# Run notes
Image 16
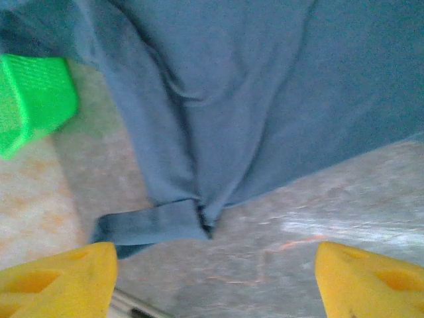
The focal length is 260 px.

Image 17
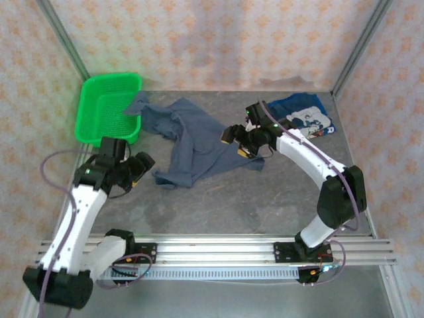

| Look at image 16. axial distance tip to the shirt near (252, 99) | 17.2 cm |
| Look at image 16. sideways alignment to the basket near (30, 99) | left 26.3 cm |
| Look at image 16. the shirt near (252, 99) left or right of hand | right |
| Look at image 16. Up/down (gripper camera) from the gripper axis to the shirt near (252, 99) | up |
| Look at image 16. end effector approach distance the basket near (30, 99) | 29.5 cm |
